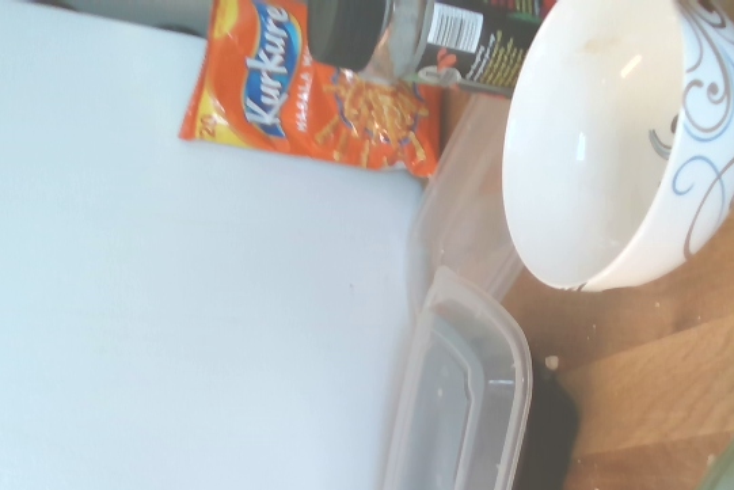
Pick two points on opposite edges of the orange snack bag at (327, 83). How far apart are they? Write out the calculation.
Physical size ≈ 18.8 cm
Edges: (204, 64), (439, 101)
Size in pixels = √((439 − 204)² + (101 − 64)²) = 238 px
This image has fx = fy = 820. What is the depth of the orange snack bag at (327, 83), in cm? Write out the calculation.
Distance from the camera = focal length × physical size / size in pixels = 820 × 18.8 / 238 = 64.8 cm
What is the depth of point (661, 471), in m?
0.40
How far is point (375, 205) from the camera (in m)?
0.70
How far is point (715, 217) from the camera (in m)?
0.33
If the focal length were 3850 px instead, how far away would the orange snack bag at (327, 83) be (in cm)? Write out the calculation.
Distance from the camera = focal length × physical size / size in pixels = 3850 × 18.8 / 238 = 304.1 cm
